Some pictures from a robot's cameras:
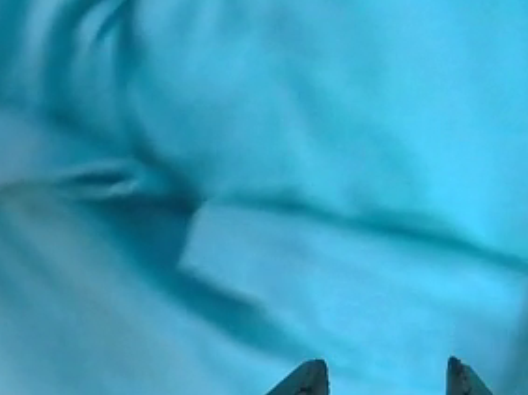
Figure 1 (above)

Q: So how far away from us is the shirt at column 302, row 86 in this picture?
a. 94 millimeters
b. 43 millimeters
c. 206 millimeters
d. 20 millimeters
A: c. 206 millimeters
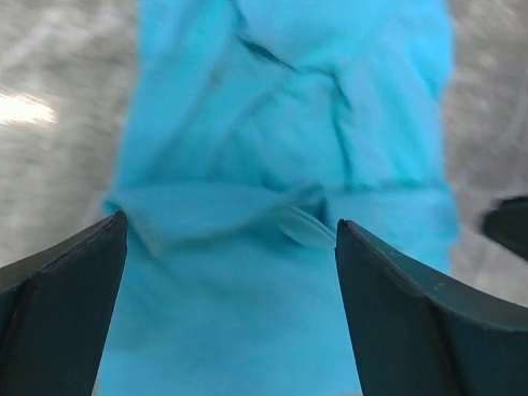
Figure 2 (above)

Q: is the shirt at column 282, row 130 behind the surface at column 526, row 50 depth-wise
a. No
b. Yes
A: a. No
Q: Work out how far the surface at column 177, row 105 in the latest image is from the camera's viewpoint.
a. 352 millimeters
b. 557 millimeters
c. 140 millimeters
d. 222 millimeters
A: d. 222 millimeters
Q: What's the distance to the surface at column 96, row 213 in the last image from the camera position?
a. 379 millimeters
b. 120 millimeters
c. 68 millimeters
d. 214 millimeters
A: d. 214 millimeters
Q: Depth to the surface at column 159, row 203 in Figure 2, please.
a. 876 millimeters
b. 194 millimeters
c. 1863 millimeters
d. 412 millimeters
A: b. 194 millimeters
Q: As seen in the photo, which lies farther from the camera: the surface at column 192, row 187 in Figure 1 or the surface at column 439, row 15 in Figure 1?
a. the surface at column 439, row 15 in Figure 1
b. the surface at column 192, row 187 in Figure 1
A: b. the surface at column 192, row 187 in Figure 1
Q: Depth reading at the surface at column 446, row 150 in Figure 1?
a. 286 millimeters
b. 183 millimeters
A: b. 183 millimeters
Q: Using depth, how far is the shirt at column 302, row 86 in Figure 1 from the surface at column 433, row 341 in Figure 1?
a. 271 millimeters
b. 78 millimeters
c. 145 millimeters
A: b. 78 millimeters
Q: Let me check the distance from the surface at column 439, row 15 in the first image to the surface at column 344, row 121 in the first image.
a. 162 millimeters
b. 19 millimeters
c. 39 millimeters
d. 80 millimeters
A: c. 39 millimeters
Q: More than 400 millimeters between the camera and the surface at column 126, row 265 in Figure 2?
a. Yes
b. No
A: b. No
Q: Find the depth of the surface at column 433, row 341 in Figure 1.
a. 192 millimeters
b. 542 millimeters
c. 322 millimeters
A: a. 192 millimeters
